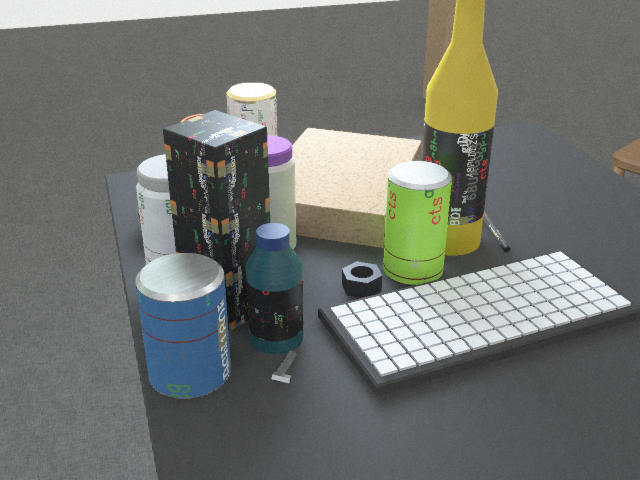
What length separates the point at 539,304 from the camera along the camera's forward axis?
77.1cm

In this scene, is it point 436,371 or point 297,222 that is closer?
point 436,371

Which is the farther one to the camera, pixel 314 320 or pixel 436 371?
pixel 314 320

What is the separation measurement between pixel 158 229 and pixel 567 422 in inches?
16.59

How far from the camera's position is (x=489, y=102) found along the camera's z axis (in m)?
0.81

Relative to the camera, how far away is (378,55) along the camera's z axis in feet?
14.24

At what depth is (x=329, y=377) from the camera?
0.70m

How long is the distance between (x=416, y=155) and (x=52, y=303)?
1479mm

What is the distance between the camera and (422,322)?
0.74 meters

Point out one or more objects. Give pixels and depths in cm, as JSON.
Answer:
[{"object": "hex key", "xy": [283, 369], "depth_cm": 69.8}, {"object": "box", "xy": [219, 195], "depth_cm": 68.4}]

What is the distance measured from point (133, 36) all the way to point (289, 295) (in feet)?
14.24

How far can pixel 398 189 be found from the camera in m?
0.78

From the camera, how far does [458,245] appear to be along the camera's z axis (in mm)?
882

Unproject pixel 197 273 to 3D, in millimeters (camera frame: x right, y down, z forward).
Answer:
(-103, 28, 647)

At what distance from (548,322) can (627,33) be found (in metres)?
4.56

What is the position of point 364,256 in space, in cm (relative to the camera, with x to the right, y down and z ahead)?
(5.1, 1.9, 88.6)

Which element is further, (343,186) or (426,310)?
(343,186)

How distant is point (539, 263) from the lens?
2.771 feet
